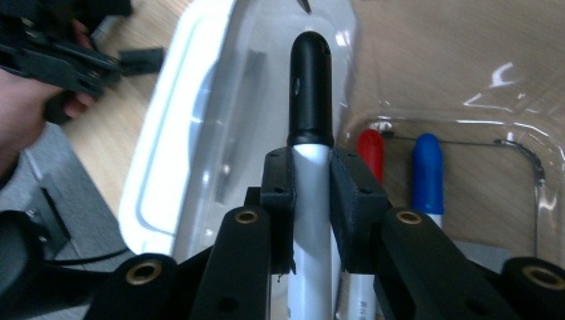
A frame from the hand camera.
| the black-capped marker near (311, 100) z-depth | 100 millimeters |
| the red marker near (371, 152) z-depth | 180 millimeters |
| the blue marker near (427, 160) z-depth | 167 millimeters |
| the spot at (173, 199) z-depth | 240 millimeters |
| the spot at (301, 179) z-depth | 96 millimeters |
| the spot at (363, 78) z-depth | 210 millimeters |
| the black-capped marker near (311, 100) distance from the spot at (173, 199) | 180 millimeters |
